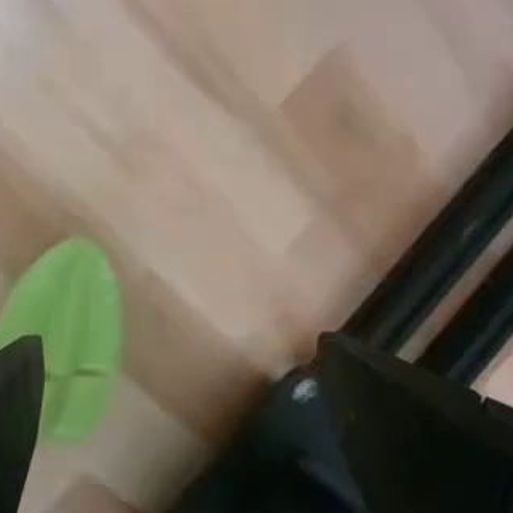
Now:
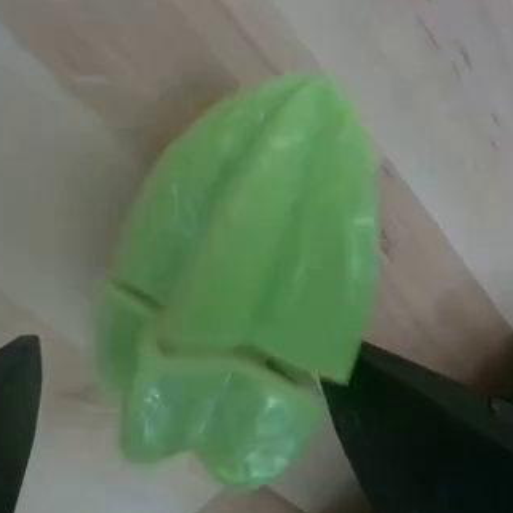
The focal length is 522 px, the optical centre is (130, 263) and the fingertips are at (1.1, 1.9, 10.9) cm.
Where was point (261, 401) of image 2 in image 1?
[74, 391]
